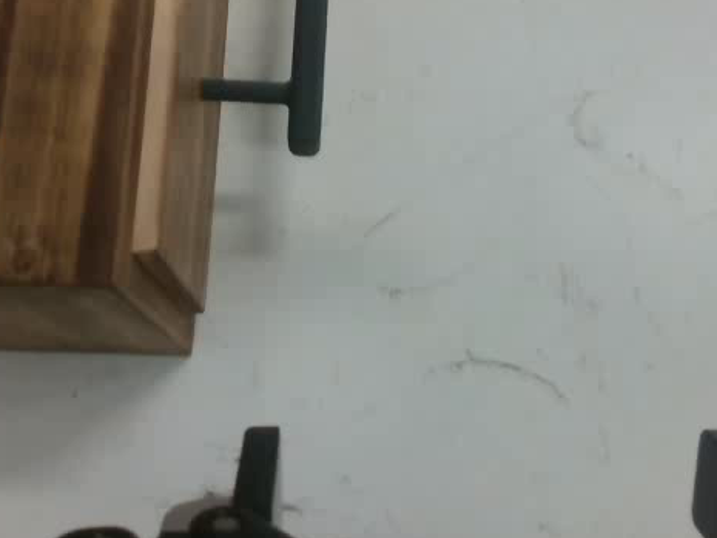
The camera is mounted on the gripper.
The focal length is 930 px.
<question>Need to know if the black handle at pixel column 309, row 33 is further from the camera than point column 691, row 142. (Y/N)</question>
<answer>N</answer>
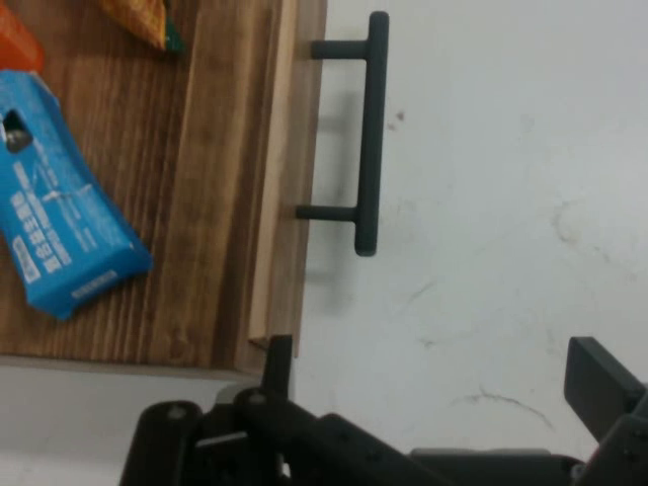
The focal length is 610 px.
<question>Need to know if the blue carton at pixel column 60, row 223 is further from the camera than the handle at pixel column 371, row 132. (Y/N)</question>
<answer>N</answer>
